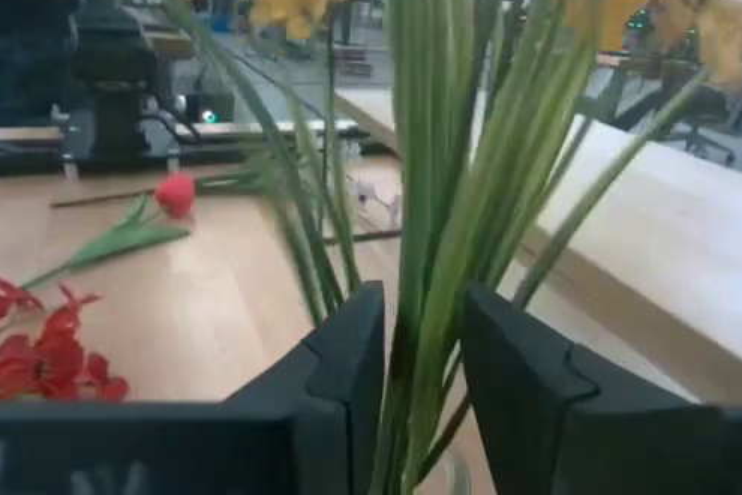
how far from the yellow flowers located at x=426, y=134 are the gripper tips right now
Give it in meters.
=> 0.038 meters
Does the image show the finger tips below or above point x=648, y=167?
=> below
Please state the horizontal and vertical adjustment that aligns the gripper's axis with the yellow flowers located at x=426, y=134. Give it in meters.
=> left by 0.001 meters / up by 0.036 meters
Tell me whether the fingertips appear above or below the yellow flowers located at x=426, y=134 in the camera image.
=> below
